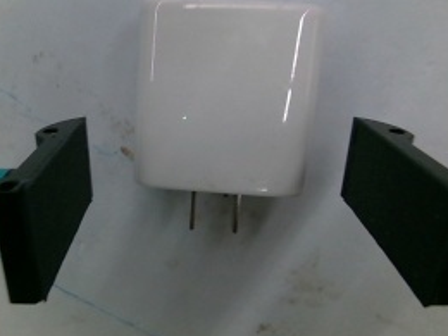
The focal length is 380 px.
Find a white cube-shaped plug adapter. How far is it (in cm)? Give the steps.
Pixel: (228, 71)
Opposite edges: (220, 191), (232, 2)
Apparent size = √((232 - 220)² + (191 - 2)²) = 189 px
True size ≈ 4.9 cm
Depth = focal length · true size / apparent size = 380 · 4.9 / 189 = 9.9 cm
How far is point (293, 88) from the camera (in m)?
0.096
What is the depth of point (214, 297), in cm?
13.2
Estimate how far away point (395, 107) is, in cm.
11.9
